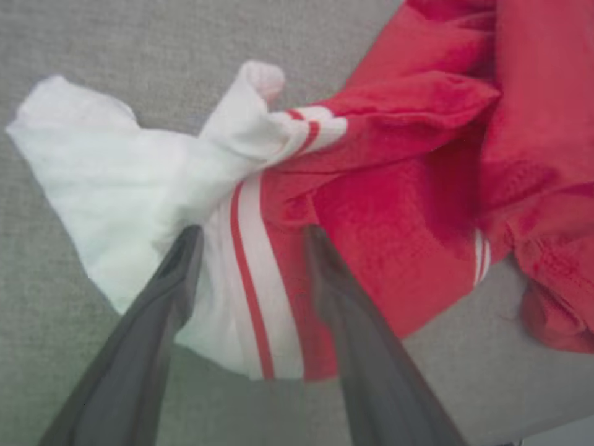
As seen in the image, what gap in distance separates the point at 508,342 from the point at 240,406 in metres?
0.148

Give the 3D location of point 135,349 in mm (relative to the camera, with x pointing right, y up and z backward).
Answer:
(-34, -27, -61)

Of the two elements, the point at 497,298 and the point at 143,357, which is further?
the point at 497,298

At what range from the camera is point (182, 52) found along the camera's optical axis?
129 mm

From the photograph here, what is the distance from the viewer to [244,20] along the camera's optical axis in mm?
146

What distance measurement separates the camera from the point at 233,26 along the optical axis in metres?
0.143

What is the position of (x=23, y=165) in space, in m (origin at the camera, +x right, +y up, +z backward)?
(-0.101, 0.021, -0.099)

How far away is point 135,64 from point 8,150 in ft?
0.198

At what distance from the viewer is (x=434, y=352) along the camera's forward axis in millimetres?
156

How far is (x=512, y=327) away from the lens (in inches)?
7.00

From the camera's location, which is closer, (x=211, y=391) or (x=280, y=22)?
(x=211, y=391)

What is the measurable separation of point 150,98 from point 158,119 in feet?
0.033

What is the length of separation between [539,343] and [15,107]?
0.929 ft

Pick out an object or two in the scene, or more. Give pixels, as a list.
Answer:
- white sleeve (117, 173)

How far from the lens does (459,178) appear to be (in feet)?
0.481

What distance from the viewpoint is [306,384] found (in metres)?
0.130

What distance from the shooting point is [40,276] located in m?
0.097

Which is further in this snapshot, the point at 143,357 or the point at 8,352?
the point at 8,352
